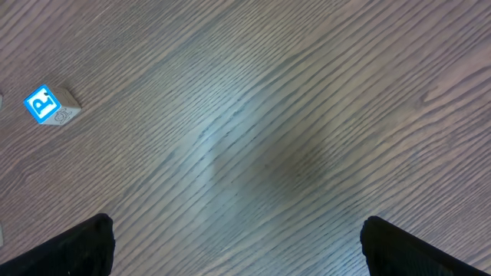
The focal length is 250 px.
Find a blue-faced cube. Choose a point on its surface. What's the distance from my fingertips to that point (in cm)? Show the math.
Where the fingertips would meet: at (242, 228), depth ≈ 9.5 cm
Blue-faced cube: at (51, 106), depth ≈ 24.9 cm
Ahead = object depth - fingertip depth = 24.9 - 9.5 = 15.4 cm
Right of the fingertips ≈ -19.3 cm
Down from the fingertips ≈ -6.6 cm
Total distance = sqrt(ahead^2 + right^2 + down^2) = sqrt(15.4^2 + (-19.3)^2 + (-6.6)^2) = 25.6 cm
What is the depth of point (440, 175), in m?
0.26
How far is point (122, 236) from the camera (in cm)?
27.9
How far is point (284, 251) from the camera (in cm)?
26.9
